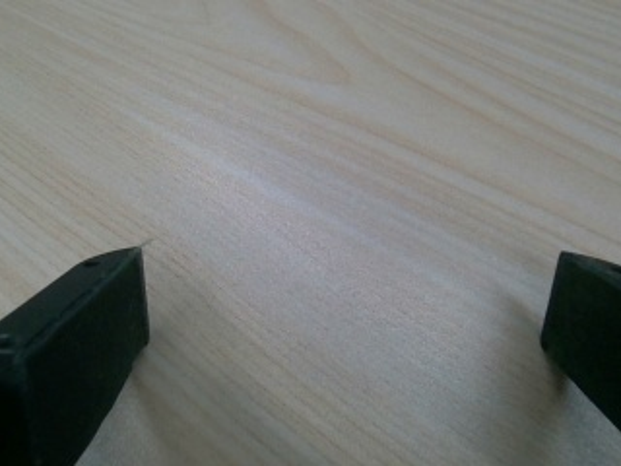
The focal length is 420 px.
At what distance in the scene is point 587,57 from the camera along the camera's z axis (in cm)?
14.2

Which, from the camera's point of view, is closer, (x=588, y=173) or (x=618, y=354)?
(x=618, y=354)

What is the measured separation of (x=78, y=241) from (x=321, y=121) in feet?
0.249

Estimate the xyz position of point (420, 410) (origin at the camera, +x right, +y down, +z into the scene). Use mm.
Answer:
(24, 38, 91)

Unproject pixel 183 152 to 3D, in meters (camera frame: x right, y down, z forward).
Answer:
(-0.037, -0.023, 0.122)

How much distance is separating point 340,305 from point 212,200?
0.045 metres

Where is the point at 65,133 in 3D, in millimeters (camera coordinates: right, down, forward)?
(-74, -30, 125)

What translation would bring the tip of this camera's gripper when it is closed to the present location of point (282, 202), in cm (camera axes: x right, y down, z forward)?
(-1.4, -1.5, 0.2)

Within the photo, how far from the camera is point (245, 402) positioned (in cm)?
9.2

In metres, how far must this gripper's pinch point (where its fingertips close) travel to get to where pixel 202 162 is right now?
0.047

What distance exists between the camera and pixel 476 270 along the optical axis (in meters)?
0.107

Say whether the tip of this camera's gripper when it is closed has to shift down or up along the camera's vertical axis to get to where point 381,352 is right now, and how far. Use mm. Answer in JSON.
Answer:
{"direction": "down", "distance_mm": 21}

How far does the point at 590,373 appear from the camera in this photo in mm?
75

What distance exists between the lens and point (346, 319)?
0.330ft

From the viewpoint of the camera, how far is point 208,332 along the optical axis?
3.88 inches

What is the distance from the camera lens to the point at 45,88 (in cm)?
13.3

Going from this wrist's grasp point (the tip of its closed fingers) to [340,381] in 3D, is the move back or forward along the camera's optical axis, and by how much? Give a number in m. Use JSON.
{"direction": "back", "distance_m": 0.018}

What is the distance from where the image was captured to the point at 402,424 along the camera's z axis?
90 mm

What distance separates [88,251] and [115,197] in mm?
17

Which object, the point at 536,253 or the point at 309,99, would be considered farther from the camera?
the point at 309,99

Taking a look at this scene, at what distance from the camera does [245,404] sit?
0.300ft

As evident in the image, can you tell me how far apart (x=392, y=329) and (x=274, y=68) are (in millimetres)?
91

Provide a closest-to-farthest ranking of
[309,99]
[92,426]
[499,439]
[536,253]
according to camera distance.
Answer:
[92,426] → [499,439] → [536,253] → [309,99]

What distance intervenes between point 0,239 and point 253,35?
0.100 metres

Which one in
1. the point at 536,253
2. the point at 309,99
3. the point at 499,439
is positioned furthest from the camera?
the point at 309,99

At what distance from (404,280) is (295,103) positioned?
6.5 centimetres

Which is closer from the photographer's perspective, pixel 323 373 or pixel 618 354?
pixel 618 354
